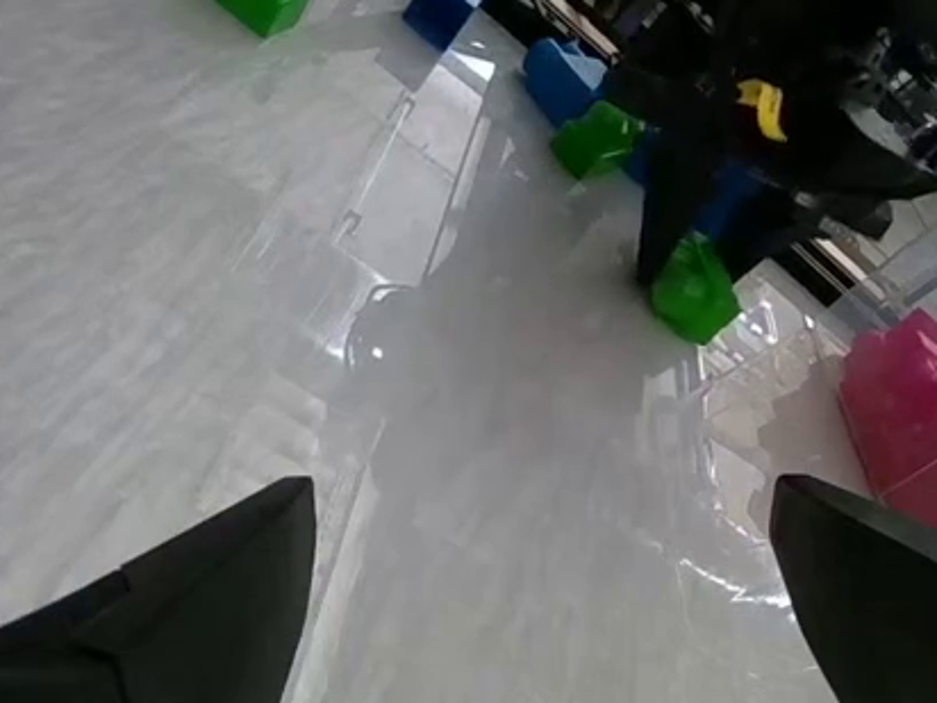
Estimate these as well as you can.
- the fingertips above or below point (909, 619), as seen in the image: Above.
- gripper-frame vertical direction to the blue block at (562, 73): Up.
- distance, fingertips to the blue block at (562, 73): 42.7 centimeters.
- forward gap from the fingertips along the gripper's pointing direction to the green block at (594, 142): 37.4 centimeters.
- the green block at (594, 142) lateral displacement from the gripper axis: Right: 6.4 centimeters.
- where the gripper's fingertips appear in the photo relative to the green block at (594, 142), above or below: Below.
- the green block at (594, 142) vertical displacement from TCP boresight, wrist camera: Up: 4.2 centimeters.
